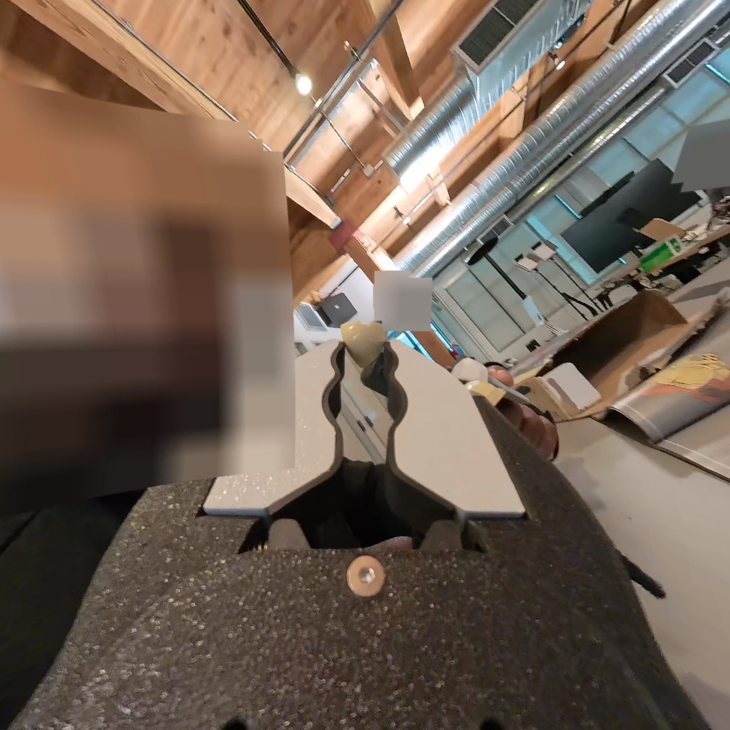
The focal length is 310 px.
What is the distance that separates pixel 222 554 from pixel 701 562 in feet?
0.73

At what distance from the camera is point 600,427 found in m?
0.35

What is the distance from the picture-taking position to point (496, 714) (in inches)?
1.48

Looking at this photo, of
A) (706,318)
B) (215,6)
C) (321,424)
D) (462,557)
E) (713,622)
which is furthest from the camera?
(215,6)

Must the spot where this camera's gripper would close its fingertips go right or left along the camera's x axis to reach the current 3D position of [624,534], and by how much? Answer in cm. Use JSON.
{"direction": "right", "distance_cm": 16.4}

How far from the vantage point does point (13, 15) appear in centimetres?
141.1

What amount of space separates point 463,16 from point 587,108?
275.8 centimetres

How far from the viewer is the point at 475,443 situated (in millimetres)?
79

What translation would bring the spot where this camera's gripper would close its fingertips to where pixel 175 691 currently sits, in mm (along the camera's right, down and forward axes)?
(-24, 50, -106)

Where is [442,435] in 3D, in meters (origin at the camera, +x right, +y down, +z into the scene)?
(0.021, 0.019, 0.081)

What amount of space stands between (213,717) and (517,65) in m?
3.53

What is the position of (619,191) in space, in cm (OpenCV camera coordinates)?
(365.0, -248.0, 438.5)

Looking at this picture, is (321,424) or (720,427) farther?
(720,427)

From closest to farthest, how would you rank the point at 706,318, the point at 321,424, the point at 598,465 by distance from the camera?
1. the point at 321,424
2. the point at 598,465
3. the point at 706,318

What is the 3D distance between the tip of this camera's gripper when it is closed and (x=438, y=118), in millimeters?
3089

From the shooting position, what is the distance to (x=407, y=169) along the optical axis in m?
2.65

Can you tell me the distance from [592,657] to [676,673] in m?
0.14

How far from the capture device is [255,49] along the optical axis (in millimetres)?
2045

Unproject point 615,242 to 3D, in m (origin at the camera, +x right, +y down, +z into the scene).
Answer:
(3.731, -1.830, 4.557)

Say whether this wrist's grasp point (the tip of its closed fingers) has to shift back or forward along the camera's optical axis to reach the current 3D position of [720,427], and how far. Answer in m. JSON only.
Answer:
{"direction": "forward", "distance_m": 0.073}

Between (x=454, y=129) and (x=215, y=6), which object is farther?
(x=454, y=129)

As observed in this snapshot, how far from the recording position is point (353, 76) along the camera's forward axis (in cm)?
251.2

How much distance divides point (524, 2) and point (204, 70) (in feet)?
7.21

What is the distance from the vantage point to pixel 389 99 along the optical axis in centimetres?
299.8

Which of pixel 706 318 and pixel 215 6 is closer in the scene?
pixel 706 318

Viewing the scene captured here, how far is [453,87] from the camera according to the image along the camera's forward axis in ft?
7.77

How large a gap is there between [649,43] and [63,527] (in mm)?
6550
